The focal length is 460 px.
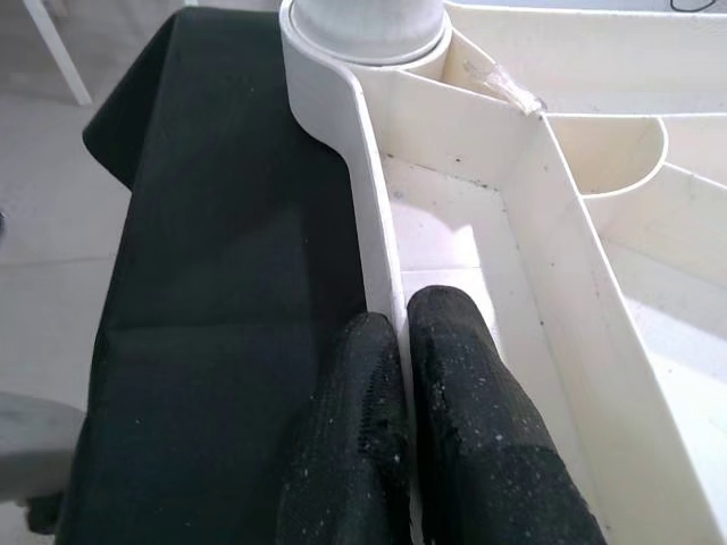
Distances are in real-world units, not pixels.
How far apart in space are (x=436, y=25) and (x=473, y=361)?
0.14m

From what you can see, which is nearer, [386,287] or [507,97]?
[386,287]

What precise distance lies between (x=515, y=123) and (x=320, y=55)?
0.232 ft

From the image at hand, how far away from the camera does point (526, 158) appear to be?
16.3cm

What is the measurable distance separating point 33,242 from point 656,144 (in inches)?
39.48

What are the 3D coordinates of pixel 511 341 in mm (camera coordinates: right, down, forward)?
(46, 22, 143)

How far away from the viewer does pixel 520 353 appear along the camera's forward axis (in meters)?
0.14

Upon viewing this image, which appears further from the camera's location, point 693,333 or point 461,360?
point 693,333

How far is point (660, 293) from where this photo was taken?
0.542 feet

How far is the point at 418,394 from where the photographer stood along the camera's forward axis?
71 mm

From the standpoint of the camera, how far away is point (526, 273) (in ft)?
0.52

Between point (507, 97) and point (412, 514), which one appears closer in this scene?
point (412, 514)

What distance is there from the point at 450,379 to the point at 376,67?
127 millimetres

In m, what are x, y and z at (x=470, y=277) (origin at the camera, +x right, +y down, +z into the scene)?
(0.036, 0.003, 0.154)

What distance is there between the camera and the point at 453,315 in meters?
0.08

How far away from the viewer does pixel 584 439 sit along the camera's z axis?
0.13 metres

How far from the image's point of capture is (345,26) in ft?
0.51
